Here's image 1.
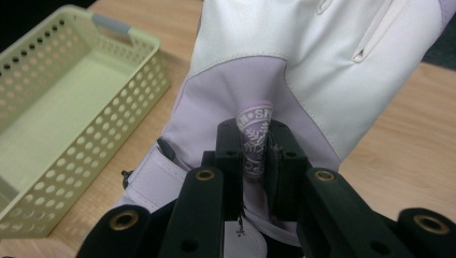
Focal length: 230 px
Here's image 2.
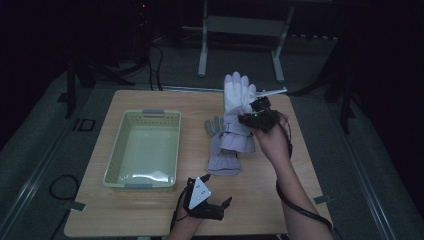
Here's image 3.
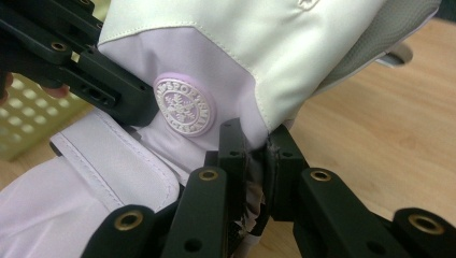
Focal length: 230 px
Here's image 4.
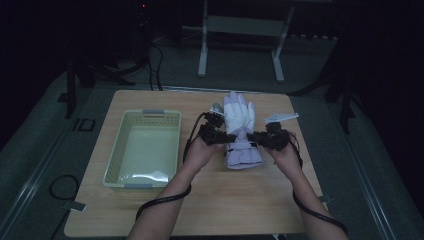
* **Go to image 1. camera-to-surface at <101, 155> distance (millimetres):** 305
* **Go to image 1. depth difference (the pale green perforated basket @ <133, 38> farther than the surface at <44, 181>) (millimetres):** 88
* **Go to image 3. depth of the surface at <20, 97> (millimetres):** 233
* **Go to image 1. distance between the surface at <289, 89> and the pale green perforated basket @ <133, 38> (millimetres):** 304
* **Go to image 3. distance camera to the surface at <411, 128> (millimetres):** 221
